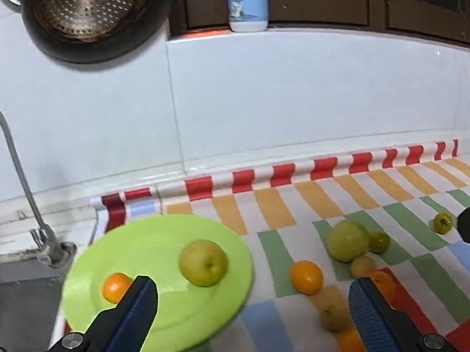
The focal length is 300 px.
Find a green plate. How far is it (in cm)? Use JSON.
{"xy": [145, 247], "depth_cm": 37.1}
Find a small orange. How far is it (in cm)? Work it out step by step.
Pixel: (304, 276)
Opposite edges: (293, 264), (319, 290)
Apparent size = sqrt((319 - 293)^2 + (290 - 264)^2) = 37 px
Actual size ≈ 3.7 cm
Depth = focal length * actual size / apparent size = 300 * 3.7 / 37 = 30.0 cm
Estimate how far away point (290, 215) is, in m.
0.430
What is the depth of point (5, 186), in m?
0.395
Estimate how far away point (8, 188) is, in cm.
39.9
